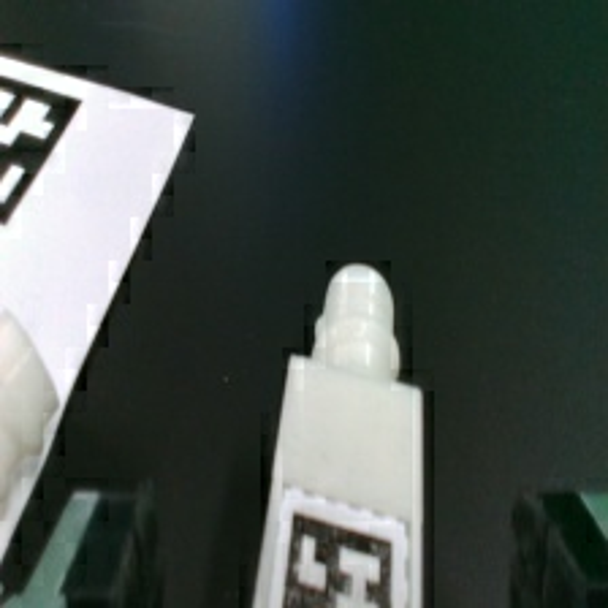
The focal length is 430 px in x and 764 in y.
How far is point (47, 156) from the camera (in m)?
0.171
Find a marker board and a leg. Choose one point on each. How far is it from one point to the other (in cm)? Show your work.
Marker board: at (69, 191), depth ≈ 16.3 cm
Leg: at (348, 435), depth ≈ 9.0 cm
Gap in the image plane ≈ 10.7 cm
Depth gap = 16.3 - 9.0 = 7.3 cm
Straight-line distance = sqrt(gap in the image plane^2 + depth gap^2) = sqrt(10.7^2 + 7.3^2) = 13.0 cm
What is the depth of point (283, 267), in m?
0.151
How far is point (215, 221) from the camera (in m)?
0.160
